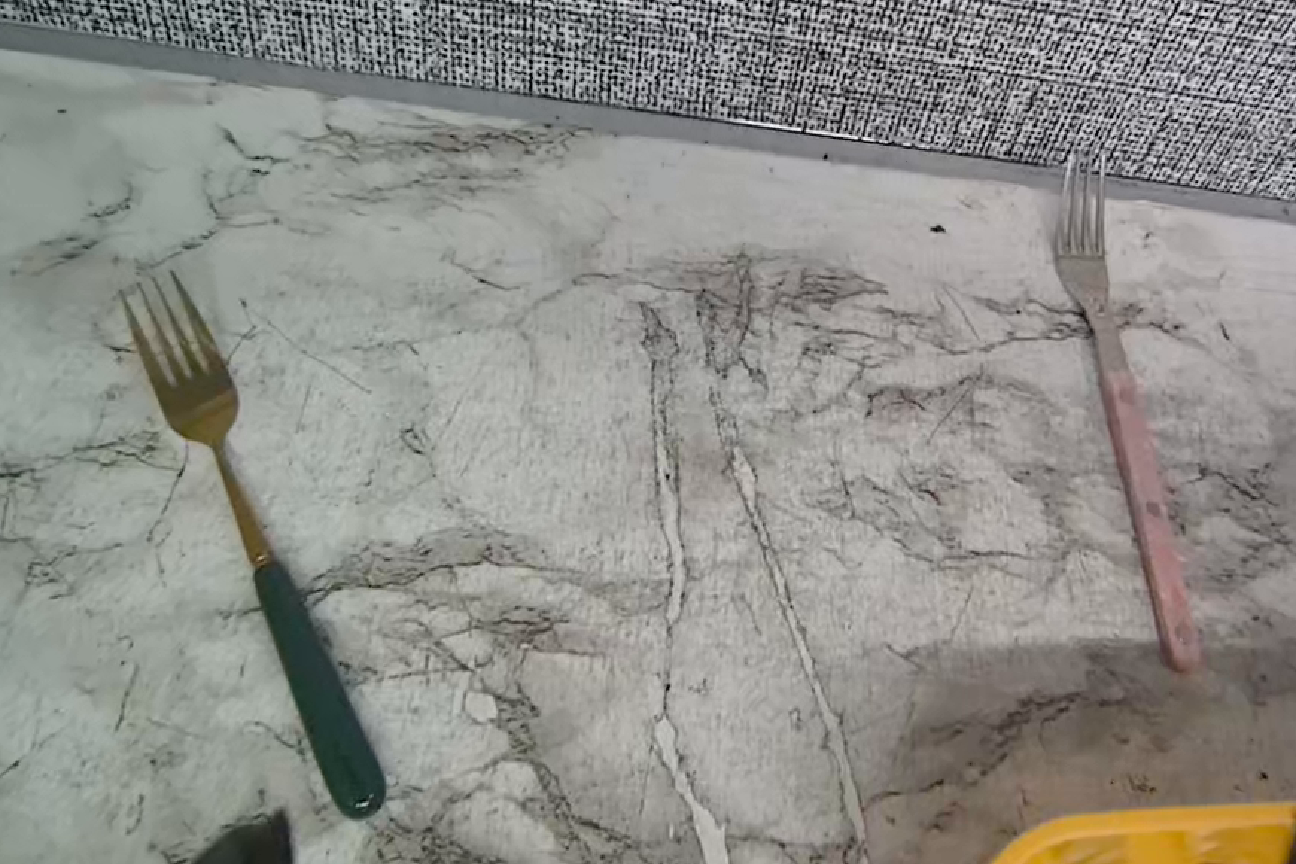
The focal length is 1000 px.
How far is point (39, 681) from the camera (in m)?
0.305
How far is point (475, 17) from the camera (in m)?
0.442
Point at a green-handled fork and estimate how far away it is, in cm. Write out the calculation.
Location: (179, 346)
Edges: (151, 285), (375, 809)
Apparent size = sqrt((375 - 151)**2 + (809 - 285)**2) = 570 px
Actual size ~ 19.6 cm
Depth = focal length * actual size / apparent size = 1000 * 19.6 / 570 = 34.4 cm
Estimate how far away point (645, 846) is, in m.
0.313
